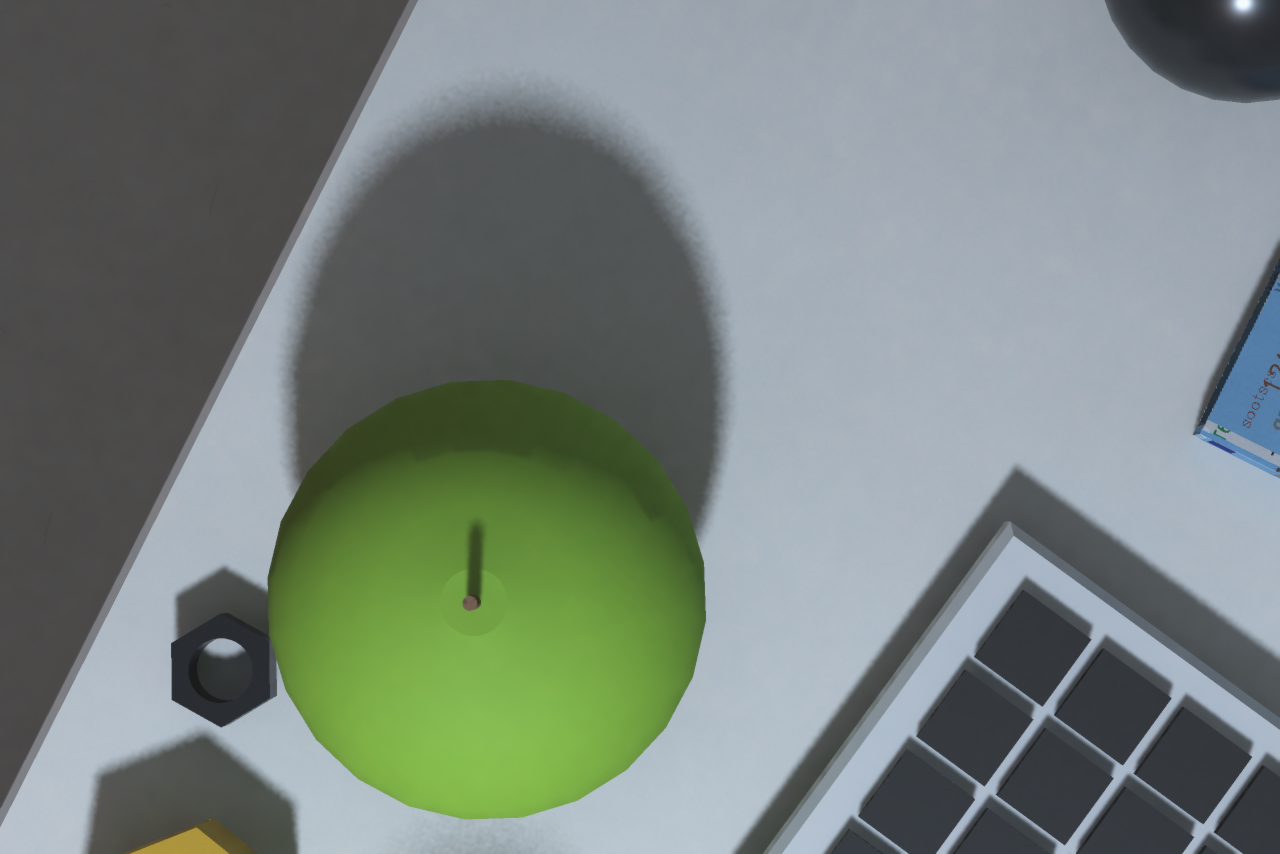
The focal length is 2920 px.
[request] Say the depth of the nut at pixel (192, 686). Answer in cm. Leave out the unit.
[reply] 57.1
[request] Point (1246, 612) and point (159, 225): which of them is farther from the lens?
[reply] point (159, 225)
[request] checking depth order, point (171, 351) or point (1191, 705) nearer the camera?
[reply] point (1191, 705)
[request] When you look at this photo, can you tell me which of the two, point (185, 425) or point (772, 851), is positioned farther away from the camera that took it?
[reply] point (185, 425)
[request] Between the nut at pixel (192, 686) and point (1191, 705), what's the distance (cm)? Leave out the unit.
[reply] 19.4
